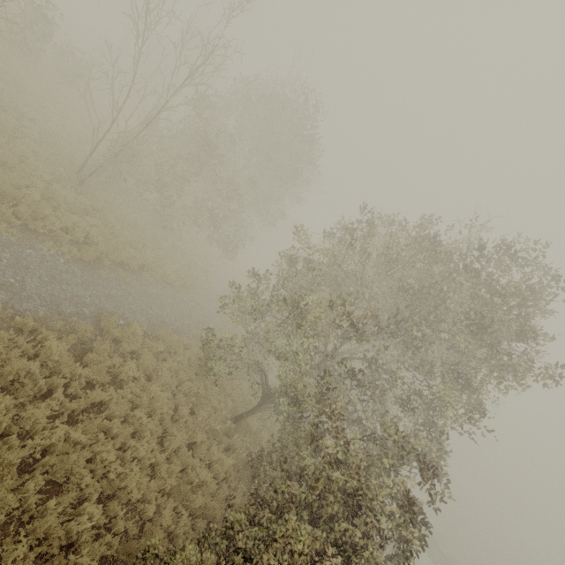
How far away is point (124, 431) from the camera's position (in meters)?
7.50

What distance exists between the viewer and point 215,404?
12305 millimetres

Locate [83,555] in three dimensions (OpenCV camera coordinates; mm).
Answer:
(-3702, 5082, 5254)

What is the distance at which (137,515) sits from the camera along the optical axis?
22.3 feet

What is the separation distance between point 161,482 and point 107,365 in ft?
11.4

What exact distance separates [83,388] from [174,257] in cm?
1225

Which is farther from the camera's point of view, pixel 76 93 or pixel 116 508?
pixel 76 93

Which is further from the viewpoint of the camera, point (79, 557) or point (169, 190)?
point (169, 190)

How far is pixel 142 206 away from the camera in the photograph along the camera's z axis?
19453mm

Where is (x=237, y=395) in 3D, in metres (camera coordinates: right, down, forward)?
(-2.37, 6.02, 15.00)

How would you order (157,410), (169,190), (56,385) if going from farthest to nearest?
1. (169,190)
2. (157,410)
3. (56,385)

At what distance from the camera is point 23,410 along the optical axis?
596 centimetres

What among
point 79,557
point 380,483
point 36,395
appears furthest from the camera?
point 380,483

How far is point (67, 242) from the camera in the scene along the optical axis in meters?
10.7

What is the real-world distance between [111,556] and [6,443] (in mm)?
3177

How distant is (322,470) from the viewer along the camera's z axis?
6477mm

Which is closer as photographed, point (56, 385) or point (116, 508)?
point (116, 508)

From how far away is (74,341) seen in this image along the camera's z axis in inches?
318

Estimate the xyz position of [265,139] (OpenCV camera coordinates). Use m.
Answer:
(-1.16, -9.69, 19.08)

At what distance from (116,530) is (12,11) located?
32.2 m

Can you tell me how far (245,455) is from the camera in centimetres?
1188
